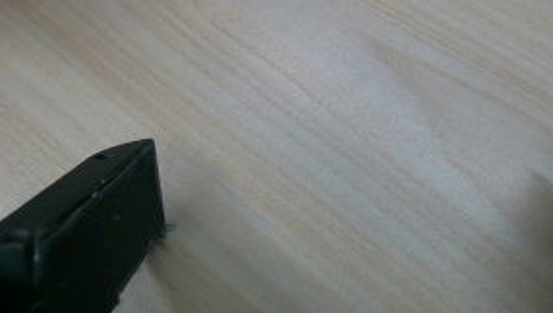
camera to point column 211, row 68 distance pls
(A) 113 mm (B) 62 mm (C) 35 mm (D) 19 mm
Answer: (A)
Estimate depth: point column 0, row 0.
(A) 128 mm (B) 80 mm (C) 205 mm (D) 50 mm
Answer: (A)
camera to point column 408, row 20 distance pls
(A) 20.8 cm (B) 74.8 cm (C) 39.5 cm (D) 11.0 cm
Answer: (D)
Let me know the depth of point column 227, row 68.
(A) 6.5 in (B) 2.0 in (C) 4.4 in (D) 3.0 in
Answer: (C)
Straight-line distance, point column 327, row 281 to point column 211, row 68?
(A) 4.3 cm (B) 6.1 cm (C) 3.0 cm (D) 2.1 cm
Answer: (B)
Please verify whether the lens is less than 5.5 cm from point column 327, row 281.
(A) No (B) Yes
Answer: (A)
